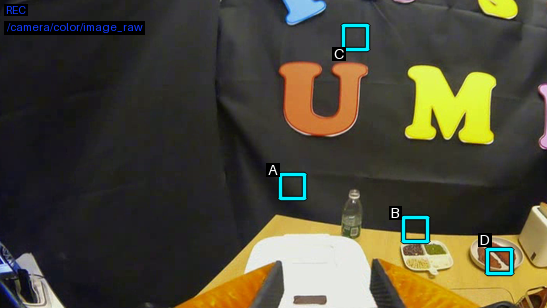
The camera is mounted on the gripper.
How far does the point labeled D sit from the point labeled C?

About 945 millimeters apart.

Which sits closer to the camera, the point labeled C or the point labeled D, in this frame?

the point labeled D

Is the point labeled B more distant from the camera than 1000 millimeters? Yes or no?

No.

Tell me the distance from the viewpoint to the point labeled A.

902 millimeters, roughly.

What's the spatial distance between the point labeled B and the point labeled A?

The distance is about 497 millimeters.

